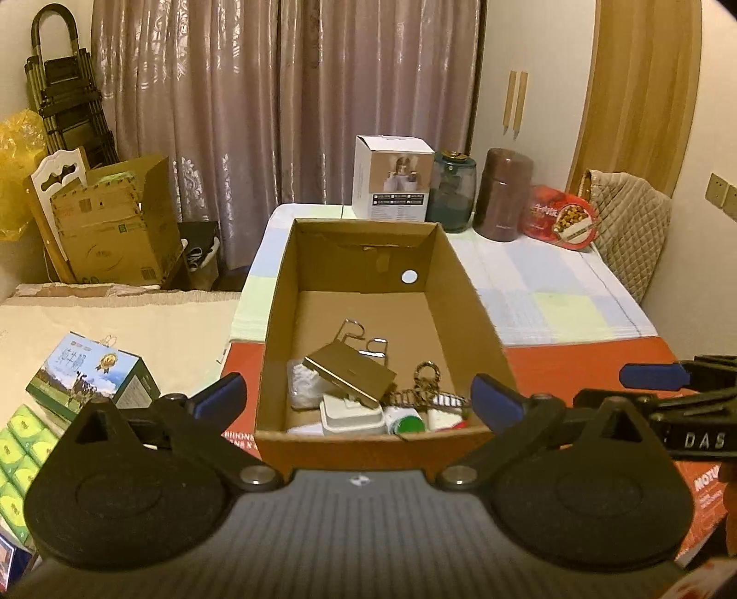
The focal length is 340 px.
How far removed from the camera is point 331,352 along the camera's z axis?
1.219ft

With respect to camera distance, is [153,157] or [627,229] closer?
[627,229]

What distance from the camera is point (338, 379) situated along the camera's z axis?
327mm

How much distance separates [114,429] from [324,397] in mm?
296

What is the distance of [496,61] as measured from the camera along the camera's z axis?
1.07 metres

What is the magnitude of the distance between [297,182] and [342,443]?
4.782ft

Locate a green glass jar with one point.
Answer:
(448, 193)

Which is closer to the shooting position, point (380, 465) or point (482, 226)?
point (380, 465)

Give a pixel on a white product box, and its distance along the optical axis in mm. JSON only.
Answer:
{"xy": [391, 184], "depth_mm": 648}

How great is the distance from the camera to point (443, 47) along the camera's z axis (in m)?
1.23

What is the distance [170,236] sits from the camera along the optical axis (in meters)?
1.11

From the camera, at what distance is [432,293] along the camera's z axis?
0.52 m

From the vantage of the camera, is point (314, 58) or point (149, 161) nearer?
point (149, 161)

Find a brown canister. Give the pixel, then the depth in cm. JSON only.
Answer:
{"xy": [502, 201], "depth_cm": 68.1}

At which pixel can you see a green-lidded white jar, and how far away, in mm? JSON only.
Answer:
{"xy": [405, 420], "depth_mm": 324}

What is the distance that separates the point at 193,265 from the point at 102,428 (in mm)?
1505

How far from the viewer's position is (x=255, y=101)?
4.418 ft

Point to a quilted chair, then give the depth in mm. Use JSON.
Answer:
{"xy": [631, 221], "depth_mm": 765}

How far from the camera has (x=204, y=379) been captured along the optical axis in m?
0.70

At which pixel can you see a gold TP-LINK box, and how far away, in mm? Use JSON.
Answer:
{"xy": [353, 372], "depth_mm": 352}

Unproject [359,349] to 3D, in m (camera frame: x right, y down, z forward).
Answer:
(0.001, 0.077, 0.458)

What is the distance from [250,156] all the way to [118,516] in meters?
1.69

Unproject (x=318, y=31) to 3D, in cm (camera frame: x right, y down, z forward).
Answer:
(-17.4, -109.7, 113.5)
